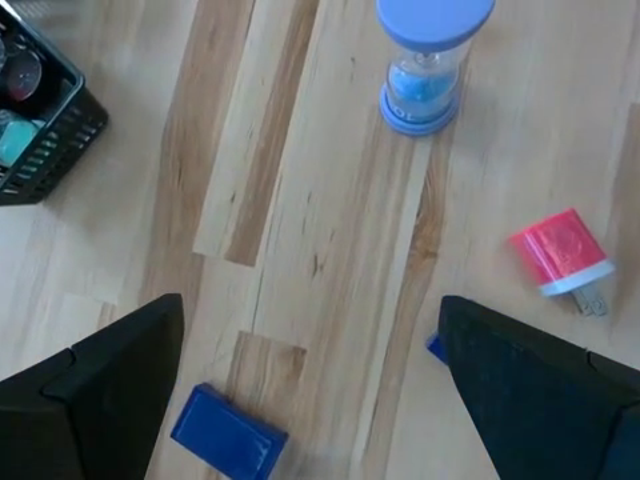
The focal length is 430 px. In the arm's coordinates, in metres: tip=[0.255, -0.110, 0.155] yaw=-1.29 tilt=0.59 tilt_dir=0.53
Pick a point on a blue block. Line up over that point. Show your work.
Blue block: pixel (232, 440)
Spot straight below the gripper: (330, 331)
Gap right in the image ≈ -0.057 m
Gap up in the image ≈ -0.061 m
Image right, in the arm's axes = (cos(yaw), sin(yaw)) = (cos(-1.29), sin(-1.29)) = (0.277, -0.961)
Image up, in the arm's axes = (-sin(yaw), cos(yaw)) = (0.961, 0.277)
Move = gap right × image right + gap up × image up = -0.057 × (0.277, -0.961) + (-0.061) × (0.961, 0.277) = (-0.074, 0.038) m
New position = tip + move = (0.255, -0.110) + (-0.074, 0.038) = (0.181, -0.072) m
Length of the move = √((-0.074)² + 0.038²) = 0.083 m
Lined up before moving (within 0.02 m)? 0.083 ≥ 0.02, so no
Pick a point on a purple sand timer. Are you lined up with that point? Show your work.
Purple sand timer: pixel (431, 27)
Spot straight below the gripper: (330, 331)
Gap right in the image ≈ 0.045 m
Gap up in the image ≈ 0.111 m
Image right, in the arm's axes = (cos(yaw), sin(yaw)) = (cos(-1.29), sin(-1.29)) = (0.277, -0.961)
Image up, in the arm's axes = (-sin(yaw), cos(yaw)) = (0.961, 0.277)
Move = gap right × image right + gap up × image up = 0.045 × (0.277, -0.961) + 0.111 × (0.961, 0.277) = (0.119, -0.012) m
New position = tip + move = (0.255, -0.110) + (0.119, -0.012) = (0.374, -0.122) m
Length of the move = √(0.119² + (-0.012)²) = 0.120 m
Lined up (within 0.02 m)? 0.120 ≥ 0.02, so no
